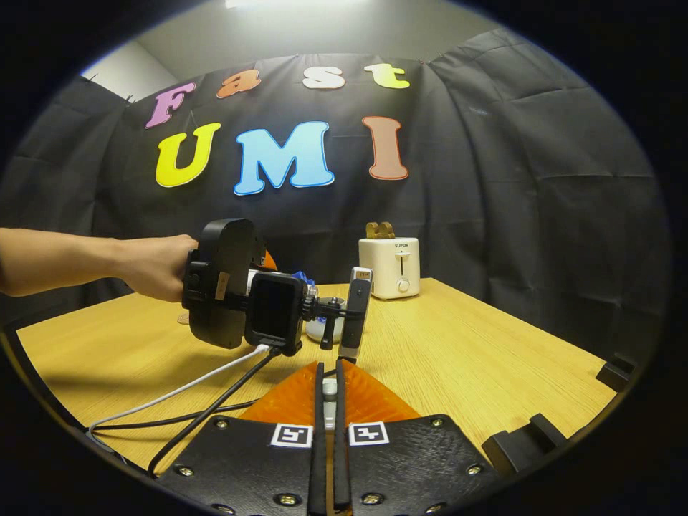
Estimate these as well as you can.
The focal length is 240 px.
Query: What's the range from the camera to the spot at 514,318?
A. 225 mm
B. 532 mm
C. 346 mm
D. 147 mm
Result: C.
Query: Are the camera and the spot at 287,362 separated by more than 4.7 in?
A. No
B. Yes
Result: B.
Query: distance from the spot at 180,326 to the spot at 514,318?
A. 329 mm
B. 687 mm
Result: B.
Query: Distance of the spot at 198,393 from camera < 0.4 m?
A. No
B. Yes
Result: B.
